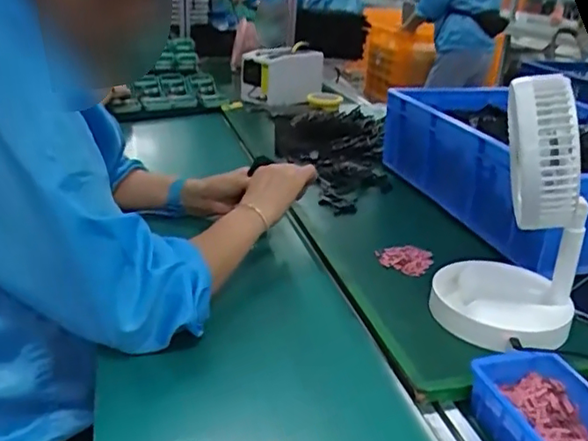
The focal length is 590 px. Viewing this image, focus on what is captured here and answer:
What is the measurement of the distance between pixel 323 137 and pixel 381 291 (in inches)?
19.43

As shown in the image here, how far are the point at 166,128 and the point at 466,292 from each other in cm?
84.0

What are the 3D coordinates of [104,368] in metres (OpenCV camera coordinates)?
(-0.207, 0.161, 0.644)

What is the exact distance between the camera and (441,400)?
1.891ft

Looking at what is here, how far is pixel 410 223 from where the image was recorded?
94.5 centimetres

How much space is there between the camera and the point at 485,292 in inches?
27.74

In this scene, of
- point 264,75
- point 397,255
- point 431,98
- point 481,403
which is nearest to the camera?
point 481,403

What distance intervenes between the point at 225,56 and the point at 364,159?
739mm

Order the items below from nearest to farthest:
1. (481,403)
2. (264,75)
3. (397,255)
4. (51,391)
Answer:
(481,403)
(51,391)
(397,255)
(264,75)

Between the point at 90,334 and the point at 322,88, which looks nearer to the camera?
the point at 90,334

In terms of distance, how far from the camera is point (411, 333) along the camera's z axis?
674 millimetres

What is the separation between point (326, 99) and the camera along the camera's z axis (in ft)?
4.630

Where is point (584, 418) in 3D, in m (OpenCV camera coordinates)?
(0.266, 0.181, 0.541)

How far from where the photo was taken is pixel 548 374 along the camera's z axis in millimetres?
573

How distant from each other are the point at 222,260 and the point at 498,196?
0.381m

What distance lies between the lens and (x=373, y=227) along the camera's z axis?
0.929 metres

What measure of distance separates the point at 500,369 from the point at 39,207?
467mm

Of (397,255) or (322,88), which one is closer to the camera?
(397,255)

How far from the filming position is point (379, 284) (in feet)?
2.470

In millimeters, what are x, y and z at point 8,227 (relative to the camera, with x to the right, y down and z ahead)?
(-280, 6, 581)

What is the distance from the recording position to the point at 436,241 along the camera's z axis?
0.897 metres

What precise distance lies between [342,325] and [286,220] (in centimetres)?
19.3

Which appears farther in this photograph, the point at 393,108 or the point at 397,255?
the point at 393,108
